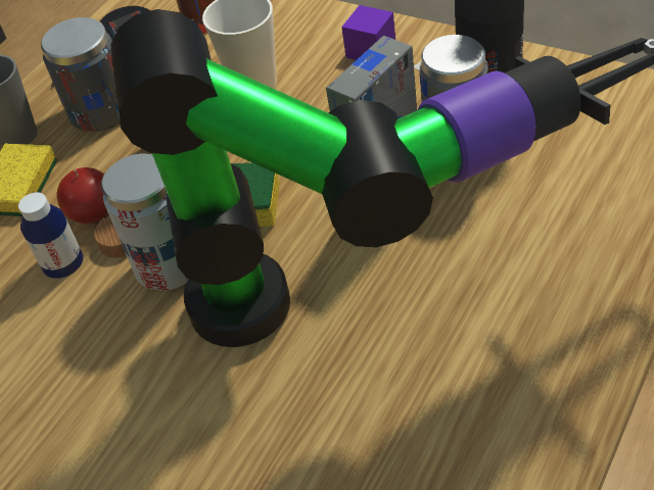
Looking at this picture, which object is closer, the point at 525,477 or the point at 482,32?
the point at 525,477

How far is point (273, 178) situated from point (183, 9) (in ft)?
1.22

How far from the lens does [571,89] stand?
827 millimetres

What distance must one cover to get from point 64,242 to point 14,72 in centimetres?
25.7

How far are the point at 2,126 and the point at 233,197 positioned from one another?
46.9 centimetres

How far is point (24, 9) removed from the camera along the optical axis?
2776mm

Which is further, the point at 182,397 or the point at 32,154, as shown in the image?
the point at 32,154

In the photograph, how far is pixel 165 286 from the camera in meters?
1.05

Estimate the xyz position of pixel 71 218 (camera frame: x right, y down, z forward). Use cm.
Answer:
(-29.5, -3.0, 112.2)

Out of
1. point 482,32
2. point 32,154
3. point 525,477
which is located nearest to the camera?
point 525,477

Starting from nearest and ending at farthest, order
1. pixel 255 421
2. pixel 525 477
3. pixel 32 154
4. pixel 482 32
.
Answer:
pixel 525 477
pixel 255 421
pixel 482 32
pixel 32 154

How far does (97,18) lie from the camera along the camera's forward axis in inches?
56.06

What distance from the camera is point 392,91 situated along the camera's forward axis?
1.00m

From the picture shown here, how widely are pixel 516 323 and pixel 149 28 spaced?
45.8 centimetres

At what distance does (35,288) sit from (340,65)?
486 mm

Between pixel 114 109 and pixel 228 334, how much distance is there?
40.5cm

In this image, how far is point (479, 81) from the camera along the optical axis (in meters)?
0.82

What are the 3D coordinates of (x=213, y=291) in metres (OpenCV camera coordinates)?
(-0.113, 0.046, 0.965)

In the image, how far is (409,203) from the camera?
0.77 metres

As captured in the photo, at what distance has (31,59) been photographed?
261.0cm

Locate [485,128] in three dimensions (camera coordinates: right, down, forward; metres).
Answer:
(0.129, -0.095, 0.792)

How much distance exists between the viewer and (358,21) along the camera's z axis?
1255mm

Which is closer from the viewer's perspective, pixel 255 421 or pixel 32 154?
pixel 255 421
